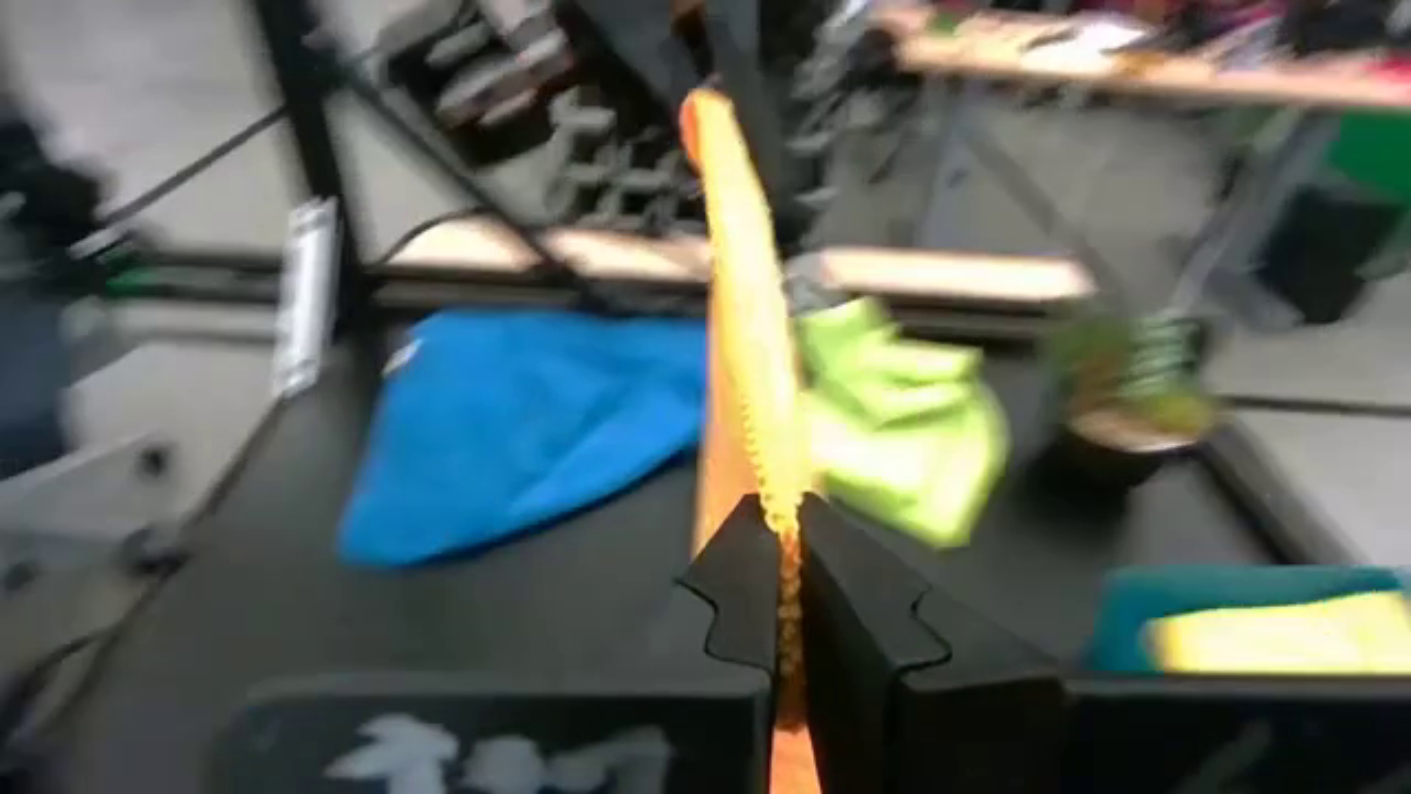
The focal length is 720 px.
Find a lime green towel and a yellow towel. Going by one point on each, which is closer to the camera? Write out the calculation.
Lime green towel: at (909, 440), depth ≈ 54.2 cm
Yellow towel: at (1345, 636), depth ≈ 39.0 cm
Depths: 39.0 < 54.2
Closer: yellow towel
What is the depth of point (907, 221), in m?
2.780
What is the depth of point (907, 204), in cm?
288.8
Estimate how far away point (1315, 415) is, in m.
2.073
